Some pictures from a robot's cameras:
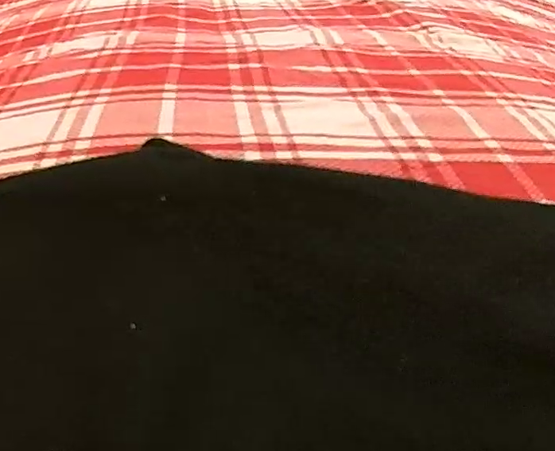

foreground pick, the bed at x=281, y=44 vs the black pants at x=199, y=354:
black pants
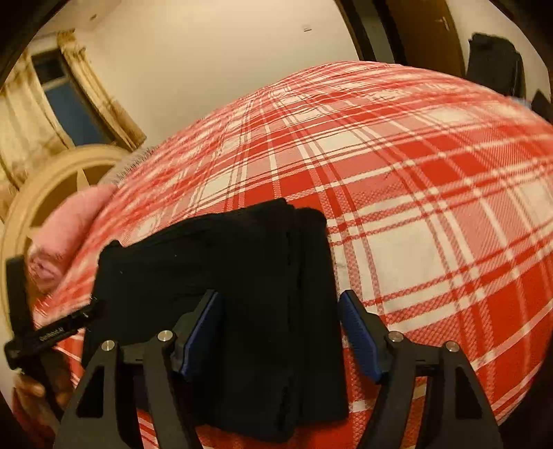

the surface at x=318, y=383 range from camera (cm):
8.1
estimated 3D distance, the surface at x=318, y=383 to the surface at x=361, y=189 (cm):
13.6
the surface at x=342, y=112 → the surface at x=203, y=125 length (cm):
72.7
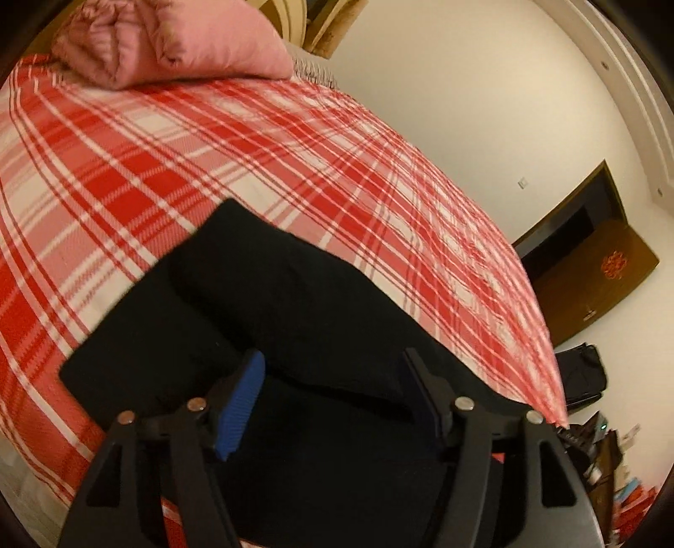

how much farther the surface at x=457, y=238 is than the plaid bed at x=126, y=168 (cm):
41.8
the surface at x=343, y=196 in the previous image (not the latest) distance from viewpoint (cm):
15.6
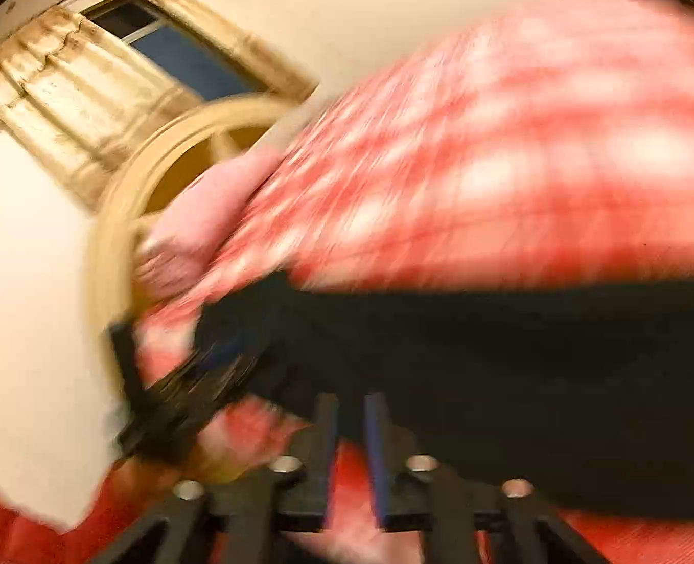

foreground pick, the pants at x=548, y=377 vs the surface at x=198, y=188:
pants at x=548, y=377
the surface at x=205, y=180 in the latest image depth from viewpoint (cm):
91.3
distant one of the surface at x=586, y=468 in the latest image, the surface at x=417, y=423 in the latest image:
surface at x=417, y=423 in the latest image
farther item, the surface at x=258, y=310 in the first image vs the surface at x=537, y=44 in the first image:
surface at x=537, y=44 in the first image
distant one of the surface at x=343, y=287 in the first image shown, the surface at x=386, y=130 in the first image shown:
surface at x=386, y=130 in the first image shown
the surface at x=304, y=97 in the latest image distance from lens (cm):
171.1
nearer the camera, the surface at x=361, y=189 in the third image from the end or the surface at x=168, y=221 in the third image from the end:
surface at x=361, y=189 in the third image from the end
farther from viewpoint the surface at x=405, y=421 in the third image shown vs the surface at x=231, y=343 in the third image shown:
surface at x=405, y=421 in the third image shown
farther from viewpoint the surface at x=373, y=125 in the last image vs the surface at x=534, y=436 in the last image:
surface at x=373, y=125 in the last image
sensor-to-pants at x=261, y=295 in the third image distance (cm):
15.2
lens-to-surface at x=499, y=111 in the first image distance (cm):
27.2
